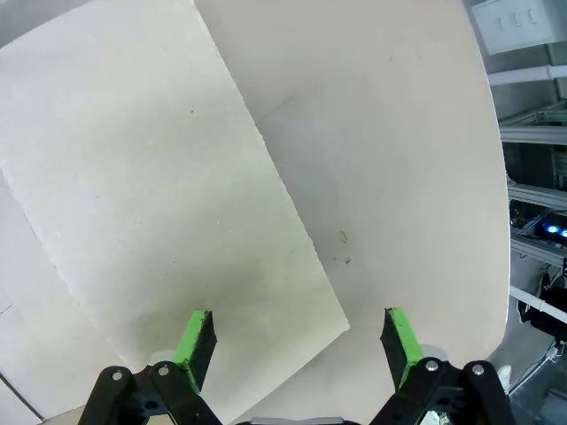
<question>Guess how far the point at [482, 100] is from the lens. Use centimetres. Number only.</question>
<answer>27.8</answer>
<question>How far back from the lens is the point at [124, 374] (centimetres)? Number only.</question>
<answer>8.9</answer>
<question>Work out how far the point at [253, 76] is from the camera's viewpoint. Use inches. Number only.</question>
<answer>8.7</answer>
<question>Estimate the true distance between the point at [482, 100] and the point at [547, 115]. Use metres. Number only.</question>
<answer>1.408</answer>
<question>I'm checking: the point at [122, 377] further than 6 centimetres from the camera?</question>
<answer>yep</answer>
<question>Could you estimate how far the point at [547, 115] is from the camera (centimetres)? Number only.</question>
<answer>111.4</answer>
